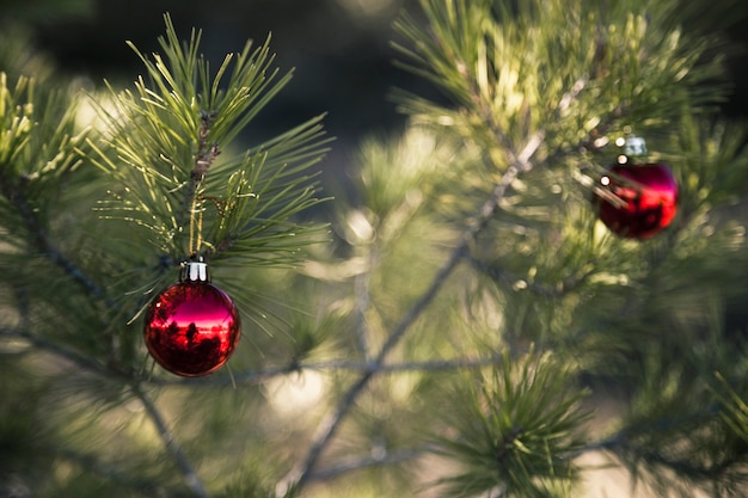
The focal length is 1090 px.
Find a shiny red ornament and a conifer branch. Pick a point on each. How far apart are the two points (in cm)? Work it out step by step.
Shiny red ornament: pixel (191, 325), depth ≈ 42.9 cm
Conifer branch: pixel (414, 311), depth ≈ 59.4 cm
Difference in the image plane ≈ 9.4 cm
Depth difference = 59.4 − 42.9 = 16.5 cm
Straight-line distance = √(difference in the image plane² + depth difference²) = √(9.4² + 16.5²) = 19.0 cm
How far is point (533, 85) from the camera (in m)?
0.515
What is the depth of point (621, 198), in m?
0.518
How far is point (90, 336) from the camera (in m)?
0.507
